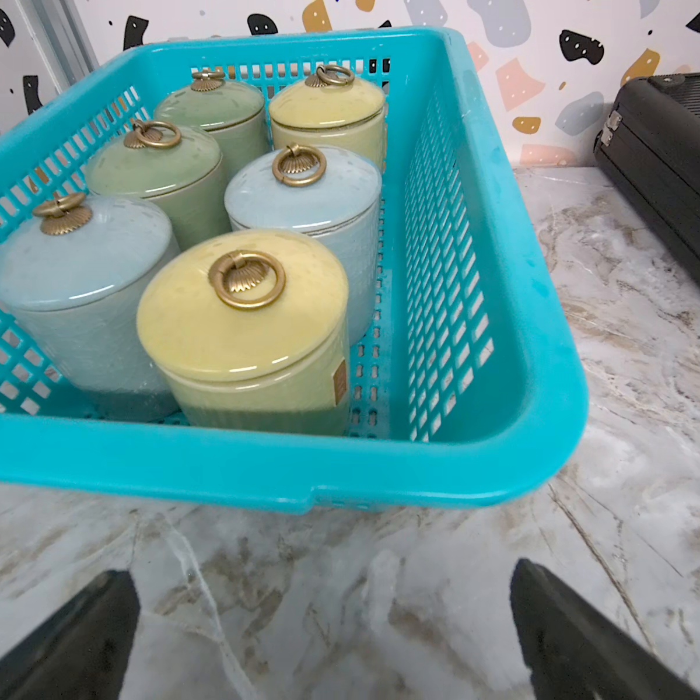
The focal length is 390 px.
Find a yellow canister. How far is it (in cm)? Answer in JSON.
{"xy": [243, 307], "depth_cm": 13.3}
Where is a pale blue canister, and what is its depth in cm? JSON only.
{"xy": [76, 266], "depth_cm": 16.2}
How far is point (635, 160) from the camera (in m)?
0.307
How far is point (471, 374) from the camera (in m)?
0.135
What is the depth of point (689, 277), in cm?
26.6
